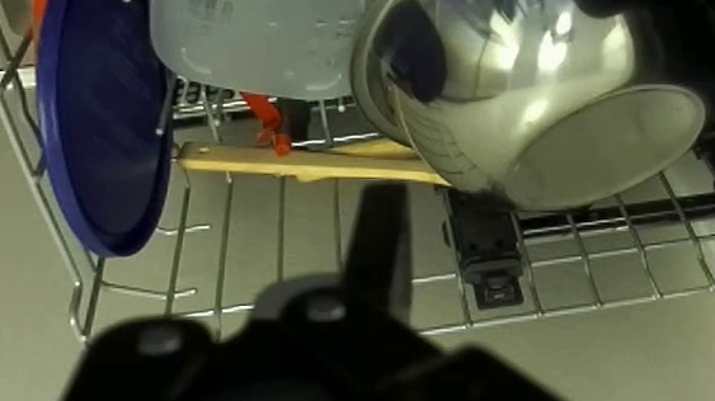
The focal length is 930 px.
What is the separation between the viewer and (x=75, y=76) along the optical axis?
1.743 feet

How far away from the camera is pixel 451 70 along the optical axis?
1.818 ft

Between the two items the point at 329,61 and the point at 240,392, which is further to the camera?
the point at 329,61

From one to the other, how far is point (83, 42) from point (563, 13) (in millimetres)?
268

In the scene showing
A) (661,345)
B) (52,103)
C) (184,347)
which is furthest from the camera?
(661,345)

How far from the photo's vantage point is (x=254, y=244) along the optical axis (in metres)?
0.76

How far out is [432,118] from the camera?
1.881 ft

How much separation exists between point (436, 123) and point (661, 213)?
19.9cm

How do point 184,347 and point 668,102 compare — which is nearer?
point 184,347

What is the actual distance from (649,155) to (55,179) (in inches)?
13.84

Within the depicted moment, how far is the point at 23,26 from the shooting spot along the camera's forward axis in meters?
0.59

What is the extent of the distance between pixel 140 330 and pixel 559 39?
44.3 centimetres

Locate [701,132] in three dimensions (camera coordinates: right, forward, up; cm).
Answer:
(22.0, 57.3, 4.3)

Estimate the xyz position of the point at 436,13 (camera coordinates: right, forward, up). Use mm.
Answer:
(46, 541, 110)

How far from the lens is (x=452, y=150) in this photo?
0.58 meters

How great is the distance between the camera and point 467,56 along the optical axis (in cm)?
54.6

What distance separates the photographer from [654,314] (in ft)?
2.49

